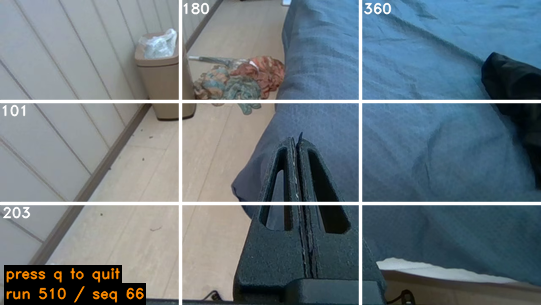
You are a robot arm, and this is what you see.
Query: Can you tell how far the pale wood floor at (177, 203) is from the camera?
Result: 101.9 centimetres.
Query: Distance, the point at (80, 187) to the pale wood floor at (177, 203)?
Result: 38.4 centimetres.
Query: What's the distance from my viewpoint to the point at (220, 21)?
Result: 183.4 centimetres.
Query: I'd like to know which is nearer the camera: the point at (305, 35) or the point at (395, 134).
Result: The point at (395, 134).
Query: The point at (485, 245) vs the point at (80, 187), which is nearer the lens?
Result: The point at (485, 245).
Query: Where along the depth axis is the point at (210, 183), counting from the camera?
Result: 106.5 centimetres.
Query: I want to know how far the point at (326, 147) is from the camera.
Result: 36.4 centimetres.
